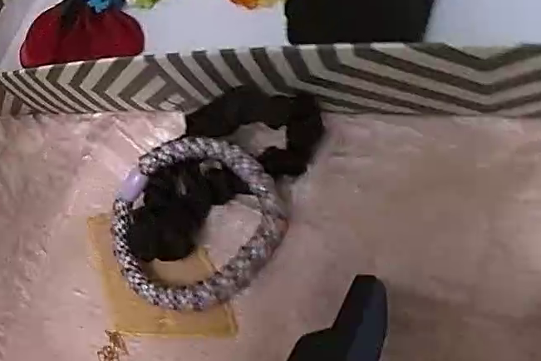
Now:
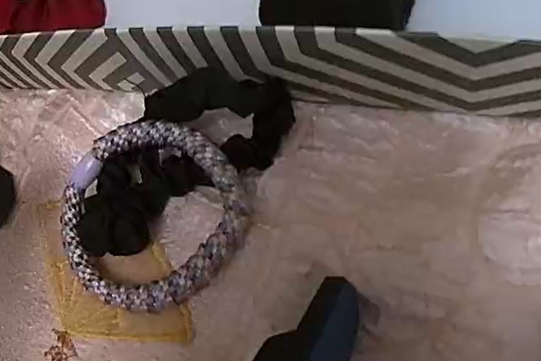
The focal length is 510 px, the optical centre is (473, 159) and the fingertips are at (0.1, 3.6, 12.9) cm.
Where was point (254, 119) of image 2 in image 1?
[287, 131]
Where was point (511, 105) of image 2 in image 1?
[522, 105]
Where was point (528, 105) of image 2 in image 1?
[538, 104]
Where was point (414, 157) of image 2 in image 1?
[436, 158]
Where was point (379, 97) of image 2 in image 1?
[400, 105]
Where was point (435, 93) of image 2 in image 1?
[451, 98]
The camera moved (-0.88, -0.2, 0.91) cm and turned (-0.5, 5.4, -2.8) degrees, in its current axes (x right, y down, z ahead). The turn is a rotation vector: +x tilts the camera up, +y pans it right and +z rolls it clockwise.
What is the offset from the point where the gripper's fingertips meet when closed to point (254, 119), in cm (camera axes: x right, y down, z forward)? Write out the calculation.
In image 1: (287, 131)
Lens distortion: too large to triangulate
Depth ≈ 13.1 cm
Right of the camera ≈ -6.0 cm
Down from the camera ≈ -1.1 cm
Offset = (right, down, depth) - fingertips = (-6.0, -1.1, 13.1) - (0.1, 3.6, 12.9) = (-6.1, -4.7, 0.2) cm
If I closed now, would that point be between the fingertips? no
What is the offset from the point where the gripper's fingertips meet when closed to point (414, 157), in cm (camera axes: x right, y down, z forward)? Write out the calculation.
In image 1: (436, 158)
Lens distortion: small
Without the rotation = (436, 158) rotated by (0.5, -5.4, 2.8) degrees = (387, 150)
Parallax in x = 387 - 414 = -27 px
Pixels from centre = 387 - 473 = -86 px
Depth = (focal length · move right - pixels from centre · move ahead) / parallax = (510 · (-0.88) - (-86) · 0.91) / (-27) = (-448.8 - (-78.26)) / (-27) = -370.54 / (-27) = 13.7 cm
Right of the camera = (x - centre x) · depth / focal length = (414 - 473) · 13.7 / 510 = -1.6 cm
Down from the camera = (y - centre y) · depth / focal length = (157 - 159) · 13.7 / 510 = -0.1 cm
Offset = (right, down, depth) - fingertips = (-1.6, -0.1, 13.7) - (0.1, 3.6, 12.9) = (-1.7, -3.7, 0.8) cm
If I closed now, would that point be between the fingertips? no
